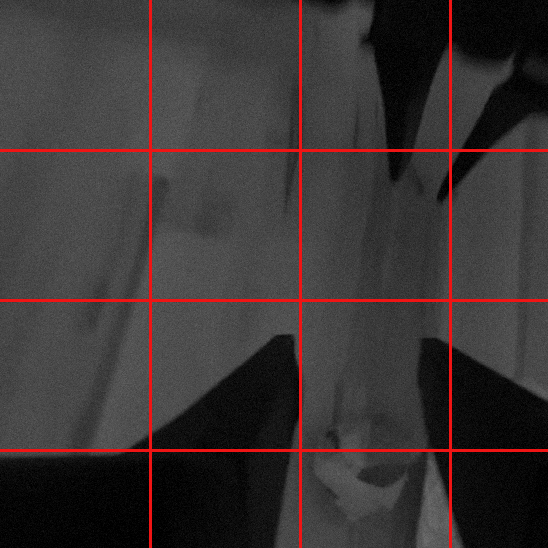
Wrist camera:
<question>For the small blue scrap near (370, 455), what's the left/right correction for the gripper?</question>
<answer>1.5 cm right</answer>
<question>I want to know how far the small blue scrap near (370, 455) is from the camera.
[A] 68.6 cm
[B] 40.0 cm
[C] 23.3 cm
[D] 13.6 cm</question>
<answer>[C]</answer>
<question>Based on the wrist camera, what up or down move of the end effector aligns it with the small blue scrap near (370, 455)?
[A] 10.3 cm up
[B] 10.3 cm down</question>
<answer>[B]</answer>
